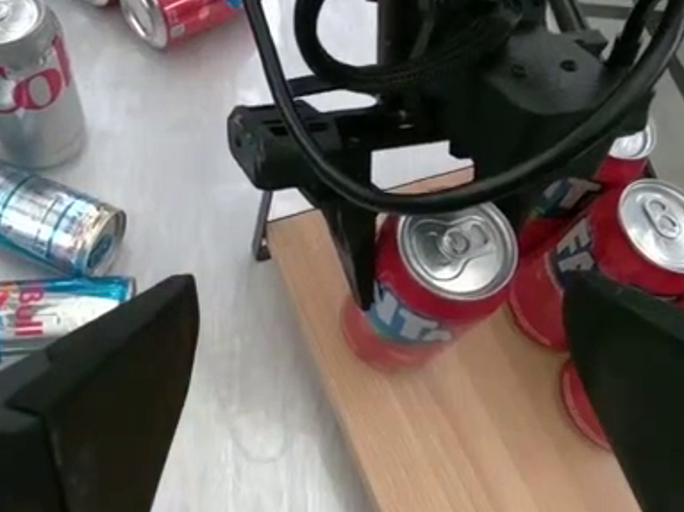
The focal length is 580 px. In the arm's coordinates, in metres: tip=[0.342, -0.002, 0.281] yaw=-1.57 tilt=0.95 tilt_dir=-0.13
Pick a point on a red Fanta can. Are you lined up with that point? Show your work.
Red Fanta can: pixel (447, 252)
Where the gripper would land if lowered straight down: (258, 505)
Offset right in the image: about 0.064 m
Offset up in the image: about 0.082 m
Image right, in the arm's axes = (cos(yaw), sin(yaw)) = (cos(-1.57), sin(-1.57)) = (0.001, -1.000)
Image up, in the arm's axes = (-sin(yaw), cos(yaw)) = (1.000, 0.001)
Move = offset right * image right + offset up * image up = 0.064 * (0.001, -1.000) + 0.082 * (1.000, 0.001) = (0.082, -0.064) m
Goal = tip + move = (0.342, -0.002) + (0.082, -0.064) = (0.424, -0.066) m
Length of the move = sqrt(0.082^2 + (-0.064)^2) = 0.104 m
Lined up (within 0.02 m)? 0.104 >= 0.02, so no
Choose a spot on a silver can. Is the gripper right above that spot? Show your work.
Silver can: pixel (2, 41)
Where the gripper would land if lowered straight down: (258, 505)
Offset right in the image: about -0.168 m
Offset up in the image: about 0.214 m
Image right, in the arm's axes = (cos(yaw), sin(yaw)) = (cos(-1.57), sin(-1.57)) = (0.001, -1.000)
Image up, in the arm's axes = (-sin(yaw), cos(yaw)) = (1.000, 0.001)
Move = offset right * image right + offset up * image up = -0.168 * (0.001, -1.000) + 0.214 * (1.000, 0.001) = (0.214, 0.168) m
Goal = tip + move = (0.342, -0.002) + (0.214, 0.168) = (0.556, 0.166) m
Length of the move = sqrt(0.214^2 + 0.168^2) = 0.272 m
Lined up (within 0.02 m)? 0.272 >= 0.02, so no
